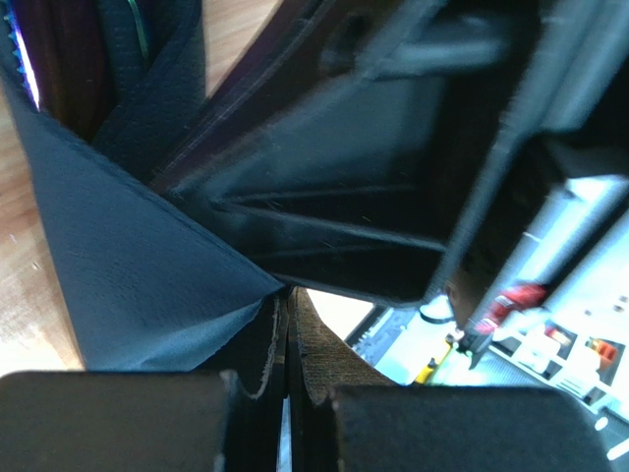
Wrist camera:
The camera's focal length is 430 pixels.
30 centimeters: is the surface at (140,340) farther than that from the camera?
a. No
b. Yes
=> a. No
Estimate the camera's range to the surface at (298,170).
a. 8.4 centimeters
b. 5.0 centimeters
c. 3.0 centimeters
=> a. 8.4 centimeters
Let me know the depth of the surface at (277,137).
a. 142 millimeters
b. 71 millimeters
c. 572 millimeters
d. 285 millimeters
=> b. 71 millimeters
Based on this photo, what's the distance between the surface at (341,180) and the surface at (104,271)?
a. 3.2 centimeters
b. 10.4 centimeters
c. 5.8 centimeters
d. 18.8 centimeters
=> c. 5.8 centimeters
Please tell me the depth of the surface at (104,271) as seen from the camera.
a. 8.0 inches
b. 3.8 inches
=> b. 3.8 inches
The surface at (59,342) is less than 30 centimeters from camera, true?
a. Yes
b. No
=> a. Yes
